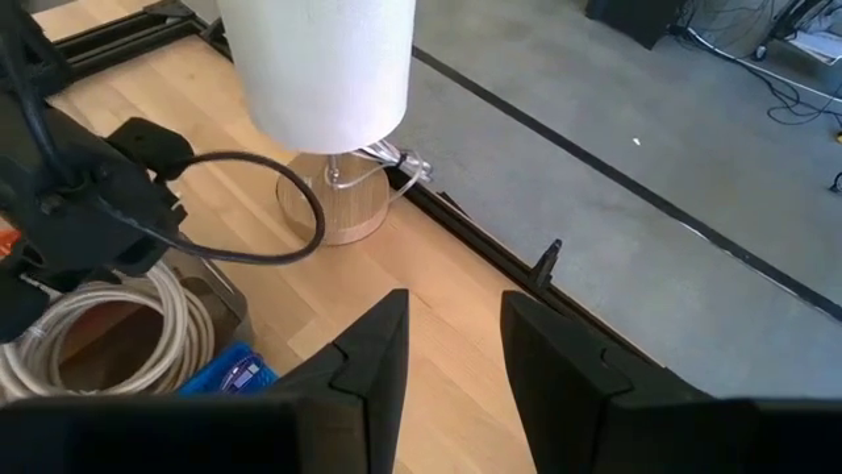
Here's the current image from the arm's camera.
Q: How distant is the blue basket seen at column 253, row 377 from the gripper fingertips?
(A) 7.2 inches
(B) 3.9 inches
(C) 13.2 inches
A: (C)
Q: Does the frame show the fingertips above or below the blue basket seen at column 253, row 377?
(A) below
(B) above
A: (B)
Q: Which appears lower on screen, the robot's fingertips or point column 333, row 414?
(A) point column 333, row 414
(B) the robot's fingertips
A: (A)
